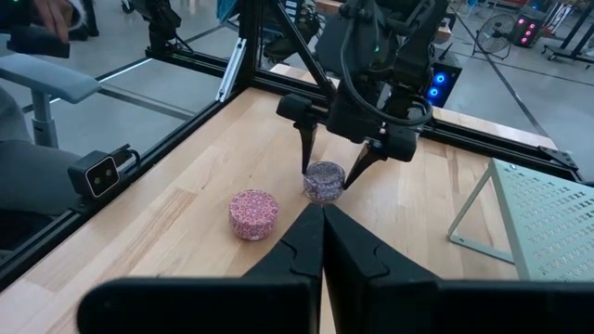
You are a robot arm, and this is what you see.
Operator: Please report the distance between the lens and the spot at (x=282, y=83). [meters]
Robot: It's roughly 0.735 m from the lens.
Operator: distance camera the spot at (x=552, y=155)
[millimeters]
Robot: Roughly 646 mm.
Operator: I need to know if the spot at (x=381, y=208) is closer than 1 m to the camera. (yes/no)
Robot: Yes
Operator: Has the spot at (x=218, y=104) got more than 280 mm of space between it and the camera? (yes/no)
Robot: Yes
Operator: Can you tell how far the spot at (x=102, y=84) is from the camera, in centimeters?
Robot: Estimated at 215.1 cm.
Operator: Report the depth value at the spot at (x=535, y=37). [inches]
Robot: Looks like 179.6 in.
